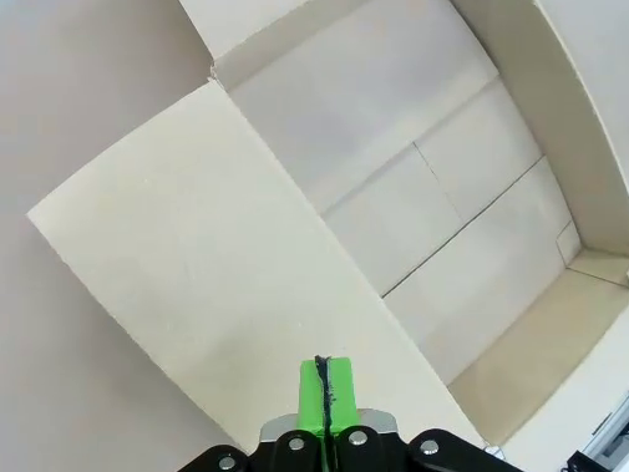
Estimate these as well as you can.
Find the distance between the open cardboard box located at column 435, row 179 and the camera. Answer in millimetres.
Close to 396 millimetres.
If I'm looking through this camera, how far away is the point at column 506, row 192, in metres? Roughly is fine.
Close to 0.42 metres.
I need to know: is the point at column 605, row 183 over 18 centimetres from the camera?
Yes.
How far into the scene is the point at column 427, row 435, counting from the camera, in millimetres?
102 millimetres from the camera.
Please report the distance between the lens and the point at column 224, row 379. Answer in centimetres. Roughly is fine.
22 centimetres.
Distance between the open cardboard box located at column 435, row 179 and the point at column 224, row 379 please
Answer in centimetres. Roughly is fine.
Roughly 27 centimetres in a straight line.
